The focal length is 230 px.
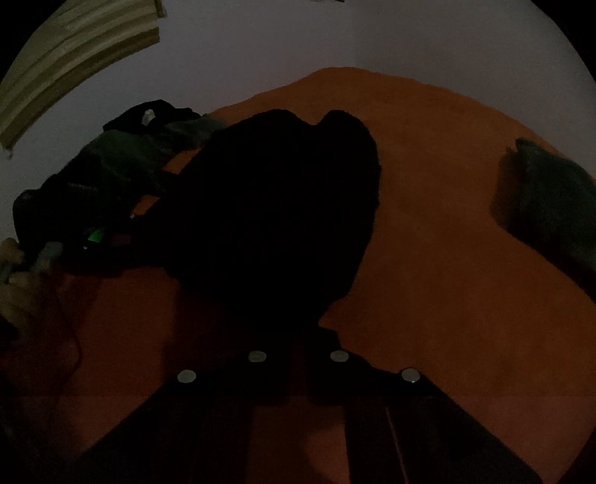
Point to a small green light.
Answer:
[95, 235]

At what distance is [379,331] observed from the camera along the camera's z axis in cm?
14.6

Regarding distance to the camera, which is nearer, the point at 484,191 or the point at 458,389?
the point at 458,389

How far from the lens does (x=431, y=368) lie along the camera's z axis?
121 mm

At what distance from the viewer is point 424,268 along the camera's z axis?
16.8 cm

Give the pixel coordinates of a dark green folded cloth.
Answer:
[551,209]

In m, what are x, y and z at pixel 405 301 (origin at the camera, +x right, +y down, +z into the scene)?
(0.081, 0.039, 0.155)

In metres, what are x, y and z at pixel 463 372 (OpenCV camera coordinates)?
(0.117, 0.087, 0.112)

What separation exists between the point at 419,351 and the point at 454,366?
0.103ft

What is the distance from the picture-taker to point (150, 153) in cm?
38.9

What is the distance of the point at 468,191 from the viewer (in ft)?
0.677

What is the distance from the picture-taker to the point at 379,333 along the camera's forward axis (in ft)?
0.477

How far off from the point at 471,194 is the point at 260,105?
0.580m

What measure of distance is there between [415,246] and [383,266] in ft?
0.124

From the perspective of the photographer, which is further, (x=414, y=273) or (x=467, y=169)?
(x=467, y=169)

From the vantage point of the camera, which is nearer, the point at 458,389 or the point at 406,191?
the point at 458,389

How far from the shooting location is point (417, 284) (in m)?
0.162

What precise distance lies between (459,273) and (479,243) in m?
0.047

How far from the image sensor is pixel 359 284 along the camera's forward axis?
0.563ft
